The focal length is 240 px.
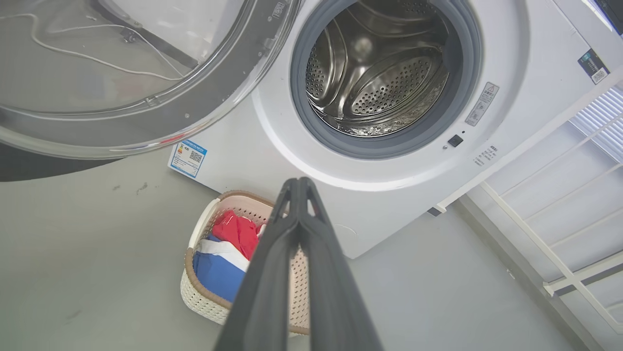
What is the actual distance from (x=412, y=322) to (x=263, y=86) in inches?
32.90

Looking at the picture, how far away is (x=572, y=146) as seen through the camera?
132.5 centimetres

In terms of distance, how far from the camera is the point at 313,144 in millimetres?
543

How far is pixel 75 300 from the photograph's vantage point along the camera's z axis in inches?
14.72

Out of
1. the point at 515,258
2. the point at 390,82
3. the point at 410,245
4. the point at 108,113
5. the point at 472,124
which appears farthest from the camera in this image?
the point at 515,258

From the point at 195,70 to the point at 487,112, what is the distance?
517 mm

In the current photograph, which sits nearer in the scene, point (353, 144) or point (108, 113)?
point (108, 113)

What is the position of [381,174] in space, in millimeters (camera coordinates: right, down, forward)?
(173, 19, 568)

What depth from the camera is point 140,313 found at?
0.414 meters

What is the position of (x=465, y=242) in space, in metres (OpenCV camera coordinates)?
(0.923, 0.446, 1.380)

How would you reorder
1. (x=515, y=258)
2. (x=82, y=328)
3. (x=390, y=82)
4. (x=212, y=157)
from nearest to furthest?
(x=82, y=328)
(x=212, y=157)
(x=390, y=82)
(x=515, y=258)

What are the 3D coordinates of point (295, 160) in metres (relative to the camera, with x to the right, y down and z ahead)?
(-0.033, -0.014, 0.562)

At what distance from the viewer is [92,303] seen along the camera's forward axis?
38.4 cm

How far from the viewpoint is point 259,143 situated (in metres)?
0.535

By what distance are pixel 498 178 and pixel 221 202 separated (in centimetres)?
184.5

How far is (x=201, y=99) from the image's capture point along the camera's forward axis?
0.306 meters

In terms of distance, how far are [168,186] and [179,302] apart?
0.287 metres

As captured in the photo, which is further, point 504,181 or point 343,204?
point 504,181

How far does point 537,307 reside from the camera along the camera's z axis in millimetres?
1296

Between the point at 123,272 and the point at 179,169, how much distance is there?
262mm

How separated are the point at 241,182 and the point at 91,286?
1.130ft

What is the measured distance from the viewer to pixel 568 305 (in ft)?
4.777
